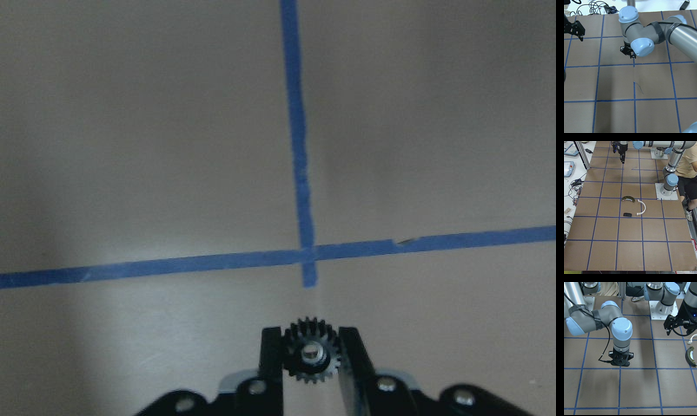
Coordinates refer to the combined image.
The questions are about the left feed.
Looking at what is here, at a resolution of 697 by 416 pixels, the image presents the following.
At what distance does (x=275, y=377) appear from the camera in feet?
0.39

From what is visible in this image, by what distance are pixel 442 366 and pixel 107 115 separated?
0.883ft

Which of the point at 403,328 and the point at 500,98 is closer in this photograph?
the point at 500,98

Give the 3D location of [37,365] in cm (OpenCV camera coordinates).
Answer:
(-15.9, 10.4, 26.4)

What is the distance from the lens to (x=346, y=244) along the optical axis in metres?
0.26

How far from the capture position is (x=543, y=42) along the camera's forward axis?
23.9cm

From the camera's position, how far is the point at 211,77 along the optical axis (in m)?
0.24

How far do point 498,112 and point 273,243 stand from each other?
0.16 metres

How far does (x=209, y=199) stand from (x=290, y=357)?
0.13 meters

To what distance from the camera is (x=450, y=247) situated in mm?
259

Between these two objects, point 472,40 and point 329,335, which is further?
point 472,40

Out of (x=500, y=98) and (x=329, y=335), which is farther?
(x=500, y=98)

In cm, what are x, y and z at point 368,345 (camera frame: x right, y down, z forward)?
(5.9, 9.1, 26.8)

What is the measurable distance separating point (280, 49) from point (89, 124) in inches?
4.76

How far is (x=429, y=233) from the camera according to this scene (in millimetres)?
257

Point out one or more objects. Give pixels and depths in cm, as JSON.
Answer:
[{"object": "bearing gear", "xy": [306, 353], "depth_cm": 14.3}]

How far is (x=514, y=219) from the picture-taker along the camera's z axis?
25.7 cm

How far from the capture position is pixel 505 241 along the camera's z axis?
0.851 feet
